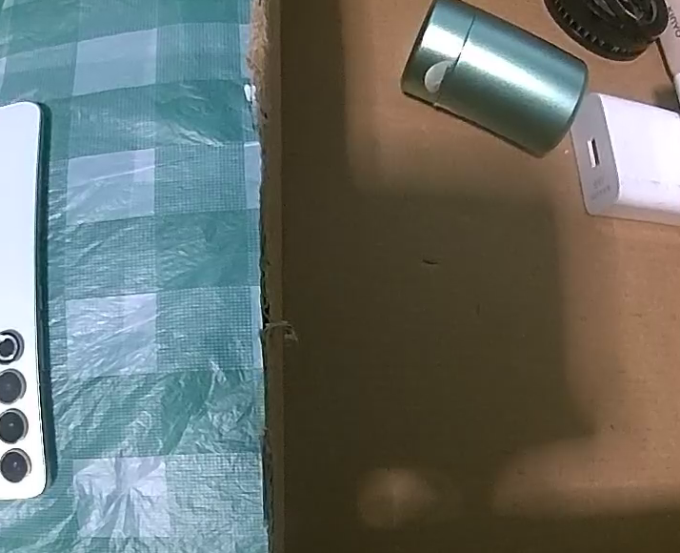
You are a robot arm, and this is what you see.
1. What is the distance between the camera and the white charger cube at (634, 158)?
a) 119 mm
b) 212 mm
b
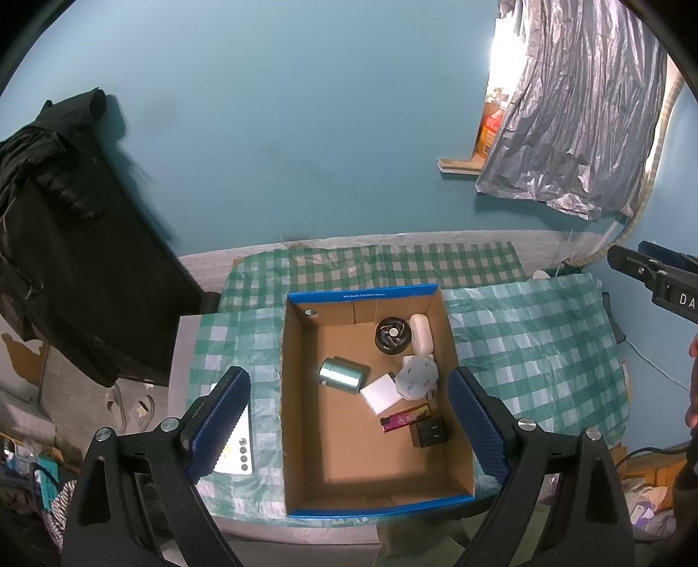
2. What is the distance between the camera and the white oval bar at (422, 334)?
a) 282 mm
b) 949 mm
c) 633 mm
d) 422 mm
d
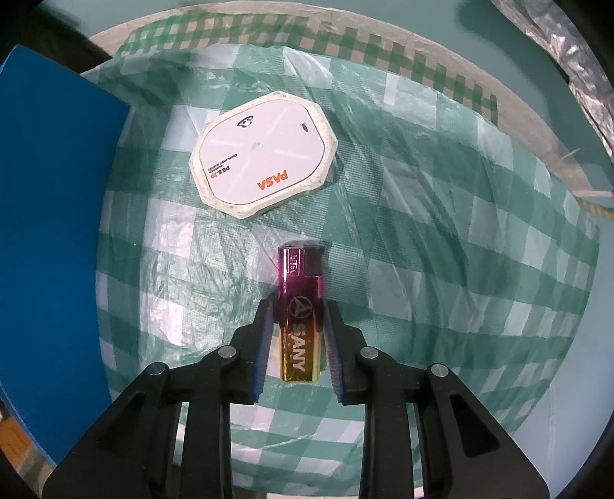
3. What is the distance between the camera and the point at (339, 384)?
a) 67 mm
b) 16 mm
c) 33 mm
a
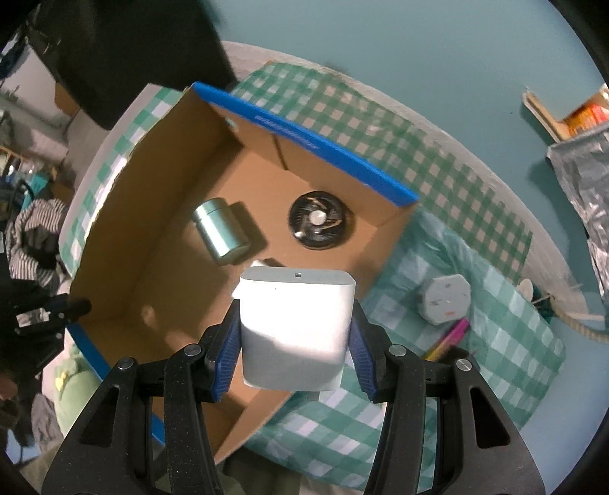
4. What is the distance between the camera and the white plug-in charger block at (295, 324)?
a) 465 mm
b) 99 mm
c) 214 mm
b
